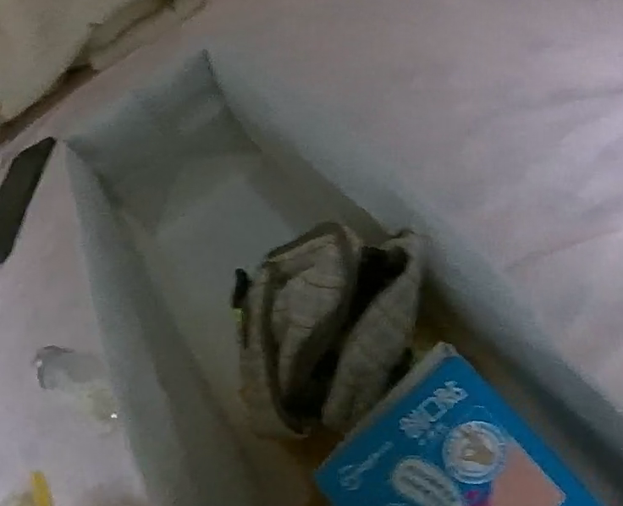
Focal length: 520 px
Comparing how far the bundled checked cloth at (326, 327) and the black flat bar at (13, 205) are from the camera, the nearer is the bundled checked cloth.
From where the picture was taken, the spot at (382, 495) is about 136mm away.
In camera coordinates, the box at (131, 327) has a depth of 212mm.
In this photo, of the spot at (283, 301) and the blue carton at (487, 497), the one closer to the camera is the blue carton at (487, 497).
